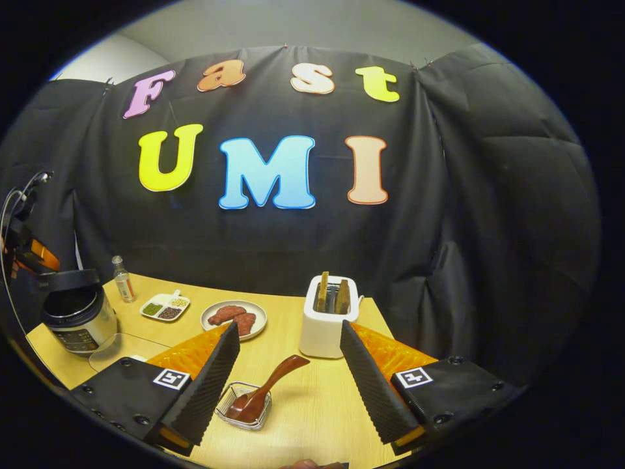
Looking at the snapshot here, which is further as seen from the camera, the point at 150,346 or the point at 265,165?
the point at 265,165

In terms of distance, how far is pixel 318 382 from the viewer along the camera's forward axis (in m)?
0.348

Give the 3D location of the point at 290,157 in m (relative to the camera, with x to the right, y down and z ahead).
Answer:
(-0.076, -0.320, 0.717)

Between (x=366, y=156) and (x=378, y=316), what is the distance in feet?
2.160

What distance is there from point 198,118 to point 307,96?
1.537 feet

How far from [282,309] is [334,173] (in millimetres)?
577

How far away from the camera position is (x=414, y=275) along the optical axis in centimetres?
80.8

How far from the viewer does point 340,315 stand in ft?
1.334

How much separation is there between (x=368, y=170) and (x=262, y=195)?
0.420 m

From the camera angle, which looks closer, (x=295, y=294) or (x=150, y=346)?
(x=150, y=346)

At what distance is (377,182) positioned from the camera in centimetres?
76.4

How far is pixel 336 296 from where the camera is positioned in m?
0.522

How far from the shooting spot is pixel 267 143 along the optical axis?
702 millimetres

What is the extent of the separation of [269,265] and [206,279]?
0.288 meters

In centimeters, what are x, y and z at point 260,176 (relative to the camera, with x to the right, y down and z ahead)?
(-18.7, -24.1, 71.9)

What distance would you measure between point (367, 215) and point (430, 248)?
328mm

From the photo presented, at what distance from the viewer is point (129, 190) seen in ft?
2.177

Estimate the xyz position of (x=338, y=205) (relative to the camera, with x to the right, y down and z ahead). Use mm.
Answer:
(100, -122, 767)

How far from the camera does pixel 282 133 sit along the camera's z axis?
0.700 metres

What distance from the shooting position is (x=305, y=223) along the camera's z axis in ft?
2.516
